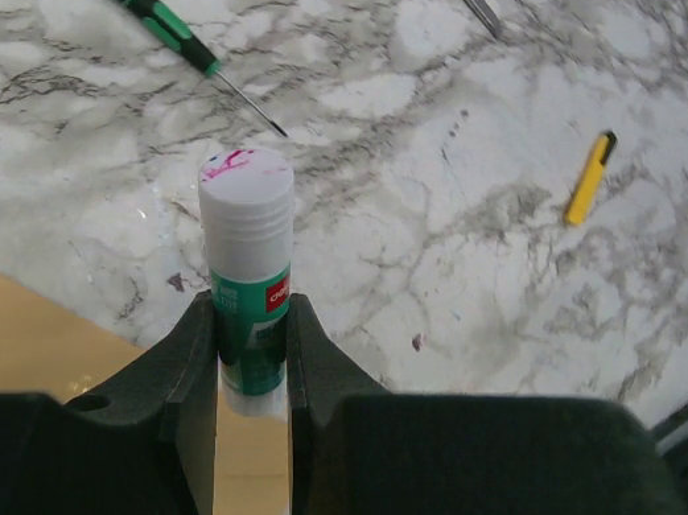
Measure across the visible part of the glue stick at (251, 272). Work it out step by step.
Real size ≈ 1.8 cm
Opposite edges: (210, 272), (288, 272)
Size in the image = 288 - 210 = 78 px
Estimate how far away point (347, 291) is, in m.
0.290
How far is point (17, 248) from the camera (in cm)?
21.3
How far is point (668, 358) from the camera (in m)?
0.444
